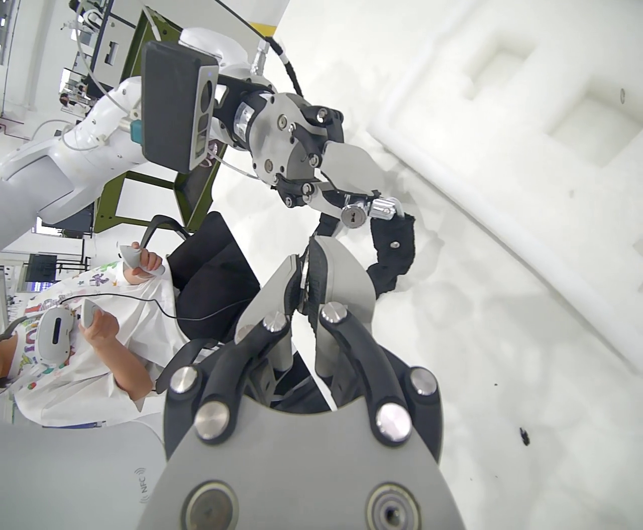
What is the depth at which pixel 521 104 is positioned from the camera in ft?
0.564

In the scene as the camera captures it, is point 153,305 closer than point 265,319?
No

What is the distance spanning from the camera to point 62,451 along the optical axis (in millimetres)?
250

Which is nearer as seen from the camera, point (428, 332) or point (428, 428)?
point (428, 428)

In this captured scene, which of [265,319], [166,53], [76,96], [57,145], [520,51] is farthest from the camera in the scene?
[76,96]

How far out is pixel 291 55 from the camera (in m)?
0.406

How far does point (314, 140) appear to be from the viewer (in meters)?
0.180

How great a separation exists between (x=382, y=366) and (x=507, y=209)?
0.182 metres

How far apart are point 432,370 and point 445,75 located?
29.0 cm

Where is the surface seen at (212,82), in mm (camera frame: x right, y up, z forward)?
(-60, 109, 143)

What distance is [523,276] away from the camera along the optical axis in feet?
0.639

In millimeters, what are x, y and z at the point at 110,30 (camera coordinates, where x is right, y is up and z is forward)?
(-1053, 1210, 1133)

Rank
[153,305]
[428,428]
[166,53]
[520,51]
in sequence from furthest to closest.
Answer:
[153,305] → [520,51] → [166,53] → [428,428]

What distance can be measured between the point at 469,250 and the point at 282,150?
0.198m

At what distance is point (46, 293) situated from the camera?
70.1 cm

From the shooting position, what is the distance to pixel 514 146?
176 millimetres

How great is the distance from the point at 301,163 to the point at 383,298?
0.179 metres

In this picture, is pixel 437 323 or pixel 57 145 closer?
pixel 437 323

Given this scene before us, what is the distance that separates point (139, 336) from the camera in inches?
26.72

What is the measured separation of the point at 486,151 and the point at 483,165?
0.012 m

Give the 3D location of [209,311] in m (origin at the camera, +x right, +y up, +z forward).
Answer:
(-0.267, -0.140, 0.632)

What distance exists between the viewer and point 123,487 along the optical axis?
248 mm

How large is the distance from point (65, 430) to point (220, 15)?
2.442 metres
